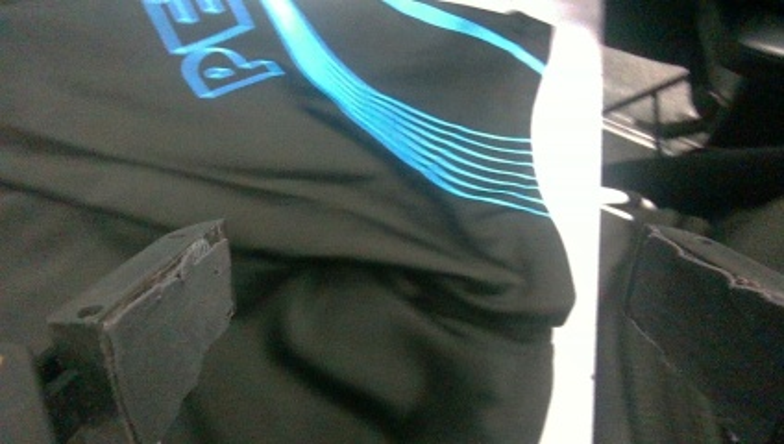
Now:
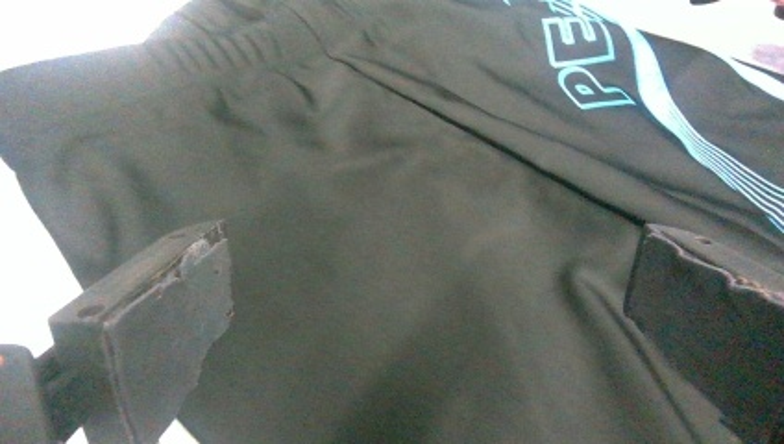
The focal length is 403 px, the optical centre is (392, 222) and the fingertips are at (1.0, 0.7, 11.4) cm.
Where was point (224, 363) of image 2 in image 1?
out of view
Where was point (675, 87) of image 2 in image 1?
[331, 39]
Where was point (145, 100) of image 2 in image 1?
out of view
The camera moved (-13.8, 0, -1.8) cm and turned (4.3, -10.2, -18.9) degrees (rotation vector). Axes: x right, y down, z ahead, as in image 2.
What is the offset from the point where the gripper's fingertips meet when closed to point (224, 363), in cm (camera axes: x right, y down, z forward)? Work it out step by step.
Match in image 1: out of view, so can't triangulate
Depth ≈ 12.9 cm
Right of the camera = (x − centre x) × depth ÷ focal length = (224 − 392) × 12.9 ÷ 403 = -5.4 cm
Down from the camera = (y − centre y) × depth ÷ focal length = (363 − 222) × 12.9 ÷ 403 = 4.5 cm
From the fingertips = (right, down, depth) − fingertips = (-5.4, 4.5, 12.9) − (1.0, 0.7, 11.4) = (-6.4, 3.8, 1.5) cm
Would closing now pinch that exact spot? no
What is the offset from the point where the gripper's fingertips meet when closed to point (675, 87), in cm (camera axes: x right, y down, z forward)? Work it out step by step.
Match in image 1: (331, 39)
Lens distortion: small
With the camera's turn undone = (331, 39) rotated by (-4.3, 10.2, 18.9) degrees = (458, 76)
Disparity in x = 458 − 675 = -217 px
Pixels from centre = 458 − 392 = 66 px
Depth = (focal length × move right − pixels from centre × move ahead) ÷ disparity = (403 × (-13.8) − 66 × (-1.8)) ÷ (-217) = (-5561.4 − (-118.8)) ÷ (-217) = -5442.6 ÷ (-217) = 25.1 cm
Right of the camera ≈ 17.9 cm
Down from the camera ≈ -8.5 cm
From the fingertips = (right, down, depth) − fingertips = (17.9, -8.5, 25.1) − (1.0, 0.7, 11.4) = (16.9, -9.2, 13.7) cm
Would closing now pinch that exact spot? no
